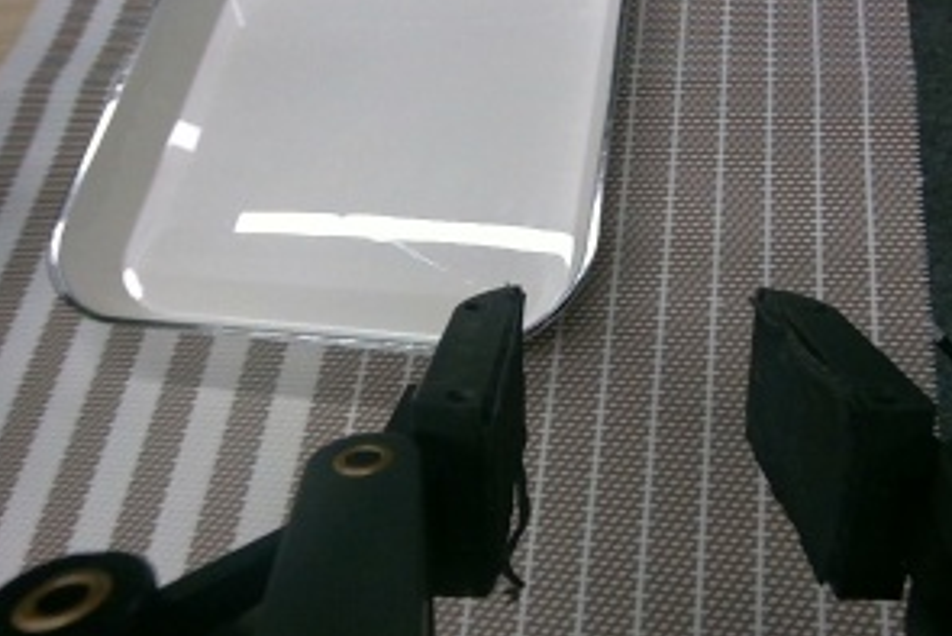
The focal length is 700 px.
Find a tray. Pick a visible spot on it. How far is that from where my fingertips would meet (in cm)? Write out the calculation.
Where the fingertips would meet: pixel (632, 337), depth ≈ 11.2 cm
Tray: pixel (359, 104), depth ≈ 21.7 cm
Forward = object depth - fingertip depth = 21.7 - 11.2 = 10.5 cm
Right of the fingertips ≈ -7.6 cm
Down from the fingertips ≈ -6.6 cm
Distance = sqrt(forward^2 + right^2 + down^2) = sqrt(10.5^2 + (-7.6)^2 + (-6.6)^2) = 14.5 cm
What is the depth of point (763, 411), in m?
0.09
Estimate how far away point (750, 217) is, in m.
0.18
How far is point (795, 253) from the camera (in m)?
0.18
